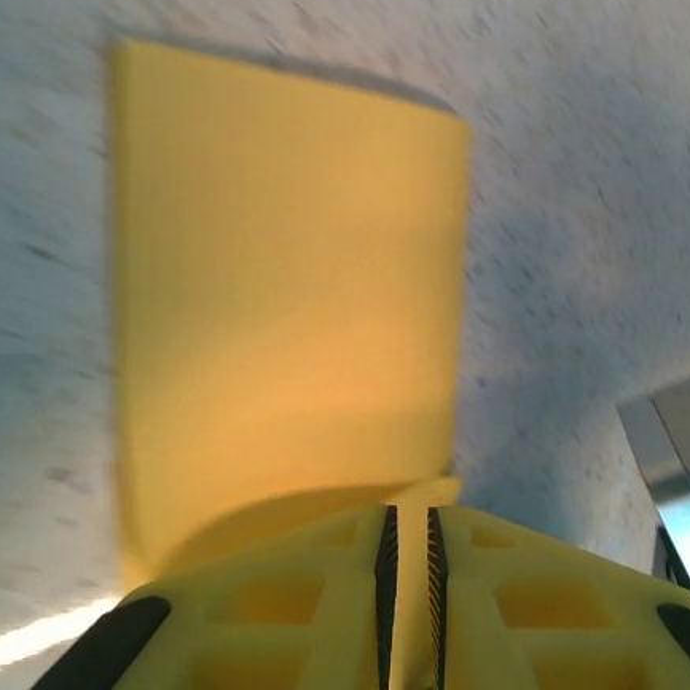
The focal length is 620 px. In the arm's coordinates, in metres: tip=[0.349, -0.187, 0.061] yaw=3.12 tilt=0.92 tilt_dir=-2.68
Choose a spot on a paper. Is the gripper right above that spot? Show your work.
Paper: at (286, 276)
Going straight down, the gripper lands at: (222, 457)
Offset right in the image: about 0.016 m
Offset up in the image: about 0.036 m
Image right, in the arm's axes = (cos(yaw), sin(yaw)) = (cos(3.12), sin(3.12)) = (-1.000, 0.022)
Image up, in the arm's axes = (-sin(yaw), cos(yaw)) = (-0.022, -1.000)
Move = offset right * image right + offset up * image up = 0.016 * (-1.000, 0.022) + 0.036 * (-0.022, -1.000) = (-0.017, -0.036) m
New position = tip + move = (0.349, -0.187) + (-0.017, -0.036) = (0.332, -0.223) m
Length of the move = sqrt((-0.017)^2 + (-0.036)^2) = 0.040 m
Lined up (within 0.02 m)? 0.040 >= 0.02, so no
